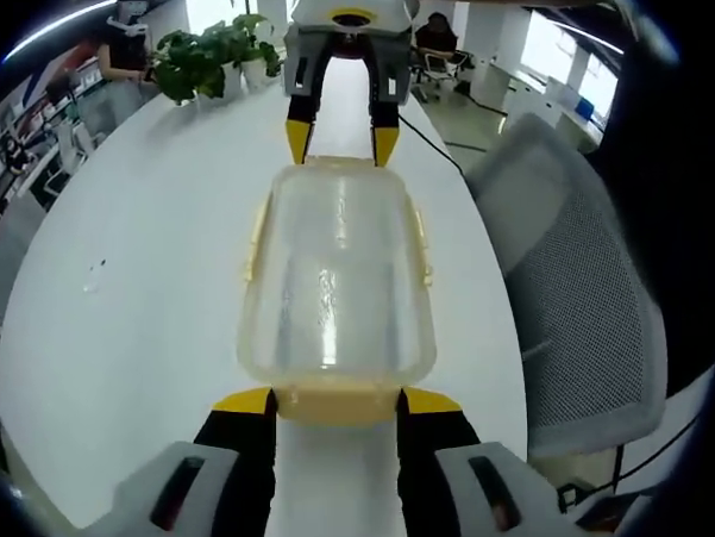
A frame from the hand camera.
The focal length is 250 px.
For my depth test, please say which of the surface at (325, 307) and the surface at (508, 308) is the farther object.
The surface at (508, 308)
Give the range difference of the surface at (151, 182) relative to the surface at (180, 299).
About 10.9 cm
in the picture how much farther away the surface at (271, 154) is than the surface at (274, 393)
About 27.7 cm
Depth estimate for the surface at (503, 212), please.
About 33.6 cm
What's the length of the vector from the surface at (151, 182) to the surface at (325, 307)?
About 44.3 cm
